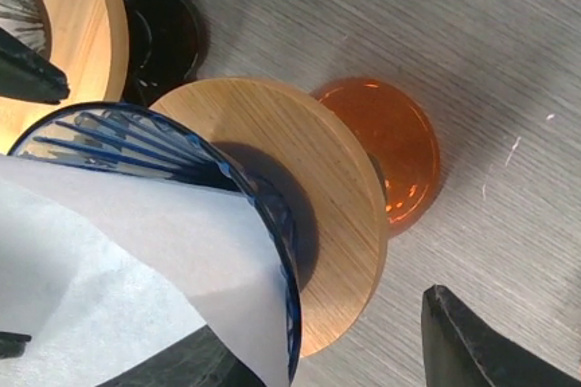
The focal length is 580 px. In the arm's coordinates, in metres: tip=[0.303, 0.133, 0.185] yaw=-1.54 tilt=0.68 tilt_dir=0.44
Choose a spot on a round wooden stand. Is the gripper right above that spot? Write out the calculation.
Round wooden stand: pixel (253, 114)
Where the gripper would land: (387, 253)
Error right in the picture: about -0.043 m
Error up in the picture: about 0.041 m
Picture right, in the arm's axes = (cos(yaw), sin(yaw)) = (cos(-1.54), sin(-1.54)) = (0.031, -1.000)
Picture up, in the arm's axes = (-sin(yaw), cos(yaw)) = (1.000, 0.031)
Move = error right * picture right + error up * picture up = -0.043 * (0.031, -1.000) + 0.041 * (1.000, 0.031) = (0.040, 0.044) m
Goal = tip + move = (0.303, 0.133) + (0.040, 0.044) = (0.343, 0.177) m
Length of the move = sqrt(0.040^2 + 0.044^2) = 0.059 m
Lined up (within 0.02 m)? 0.059 >= 0.02, so no
